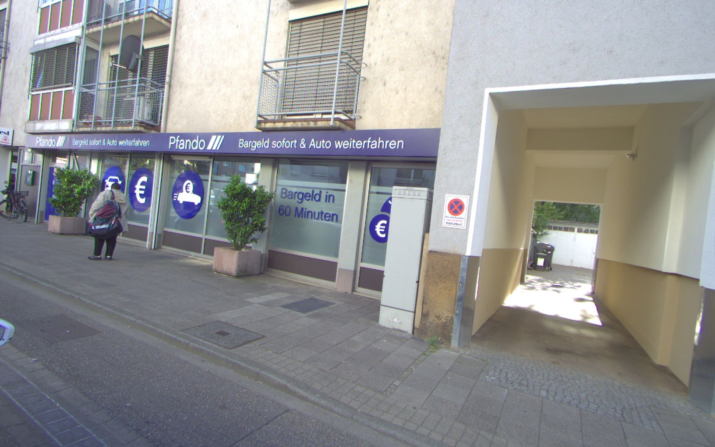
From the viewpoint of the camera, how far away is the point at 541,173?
1348 centimetres

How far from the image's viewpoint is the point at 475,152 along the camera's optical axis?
178 inches

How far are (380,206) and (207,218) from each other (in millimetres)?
4608

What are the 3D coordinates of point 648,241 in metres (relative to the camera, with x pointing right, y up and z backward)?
(4.72, -0.12, -6.00)

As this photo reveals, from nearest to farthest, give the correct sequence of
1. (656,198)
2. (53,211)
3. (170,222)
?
(656,198) < (170,222) < (53,211)

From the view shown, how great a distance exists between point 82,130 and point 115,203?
4.78 meters

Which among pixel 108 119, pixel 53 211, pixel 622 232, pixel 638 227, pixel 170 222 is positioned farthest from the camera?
pixel 53 211

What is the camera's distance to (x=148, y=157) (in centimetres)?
1097

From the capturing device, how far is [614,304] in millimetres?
8783

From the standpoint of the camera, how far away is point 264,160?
798 cm

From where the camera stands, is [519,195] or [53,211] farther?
[53,211]

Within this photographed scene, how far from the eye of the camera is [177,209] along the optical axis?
9449 millimetres

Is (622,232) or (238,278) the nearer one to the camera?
(238,278)

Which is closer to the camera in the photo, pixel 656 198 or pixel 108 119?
pixel 656 198

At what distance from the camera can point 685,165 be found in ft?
15.9

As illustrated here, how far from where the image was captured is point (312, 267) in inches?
290

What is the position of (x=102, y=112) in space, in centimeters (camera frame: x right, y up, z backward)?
(-774, 351, -1110)

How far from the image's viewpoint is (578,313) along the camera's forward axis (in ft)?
27.0

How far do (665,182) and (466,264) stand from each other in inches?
135

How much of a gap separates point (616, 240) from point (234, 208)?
9.09 metres

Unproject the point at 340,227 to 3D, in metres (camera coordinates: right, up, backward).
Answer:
(-0.37, 0.11, -7.21)

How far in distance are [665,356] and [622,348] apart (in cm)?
71

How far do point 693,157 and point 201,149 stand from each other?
28.5 ft
